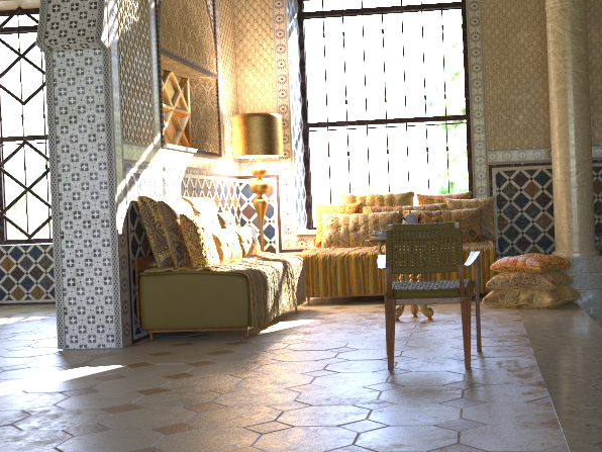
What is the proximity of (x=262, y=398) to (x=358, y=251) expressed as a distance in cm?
646

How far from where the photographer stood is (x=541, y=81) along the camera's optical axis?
13.4m

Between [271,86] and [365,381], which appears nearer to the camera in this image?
[365,381]

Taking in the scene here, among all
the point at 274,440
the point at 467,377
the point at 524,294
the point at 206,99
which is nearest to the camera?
the point at 274,440

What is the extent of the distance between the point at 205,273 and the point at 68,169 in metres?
1.78

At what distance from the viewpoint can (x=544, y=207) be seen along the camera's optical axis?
1340 centimetres

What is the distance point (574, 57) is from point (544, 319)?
4.29 meters

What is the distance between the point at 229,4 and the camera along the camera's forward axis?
14.1 metres

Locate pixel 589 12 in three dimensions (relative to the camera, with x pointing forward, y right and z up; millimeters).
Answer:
(13202, 4359, 3229)

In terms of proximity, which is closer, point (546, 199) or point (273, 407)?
point (273, 407)

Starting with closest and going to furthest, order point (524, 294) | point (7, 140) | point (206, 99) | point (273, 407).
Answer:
point (273, 407)
point (524, 294)
point (206, 99)
point (7, 140)

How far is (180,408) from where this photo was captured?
639 cm

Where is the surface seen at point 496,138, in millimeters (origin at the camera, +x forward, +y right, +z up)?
(13528, 2999, 1350)

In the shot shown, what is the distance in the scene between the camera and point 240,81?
14.3 m

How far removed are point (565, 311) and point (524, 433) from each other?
582 centimetres

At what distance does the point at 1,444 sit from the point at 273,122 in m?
8.18

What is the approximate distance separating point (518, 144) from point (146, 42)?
594 cm

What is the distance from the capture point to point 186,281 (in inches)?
382

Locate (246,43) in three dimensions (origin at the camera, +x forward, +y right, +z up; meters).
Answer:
(14.26, -0.85, 2.88)

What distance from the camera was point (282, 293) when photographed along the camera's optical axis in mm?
10826

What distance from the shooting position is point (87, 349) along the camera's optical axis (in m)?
9.57

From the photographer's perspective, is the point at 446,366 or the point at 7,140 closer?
the point at 446,366

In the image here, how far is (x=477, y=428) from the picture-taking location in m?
5.31
